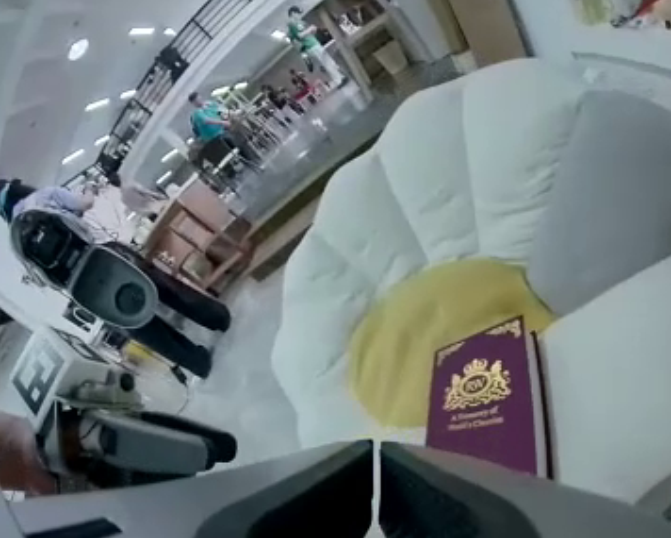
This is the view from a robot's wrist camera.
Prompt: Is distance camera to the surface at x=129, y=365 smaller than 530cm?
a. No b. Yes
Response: b. Yes

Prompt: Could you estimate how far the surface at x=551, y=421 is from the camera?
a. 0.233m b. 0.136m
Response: a. 0.233m

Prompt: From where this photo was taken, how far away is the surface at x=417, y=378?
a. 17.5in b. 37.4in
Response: a. 17.5in

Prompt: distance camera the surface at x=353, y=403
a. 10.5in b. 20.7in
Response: b. 20.7in

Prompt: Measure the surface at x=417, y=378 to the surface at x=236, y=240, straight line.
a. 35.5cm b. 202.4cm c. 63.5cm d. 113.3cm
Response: b. 202.4cm

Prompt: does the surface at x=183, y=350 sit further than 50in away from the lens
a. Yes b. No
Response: a. Yes

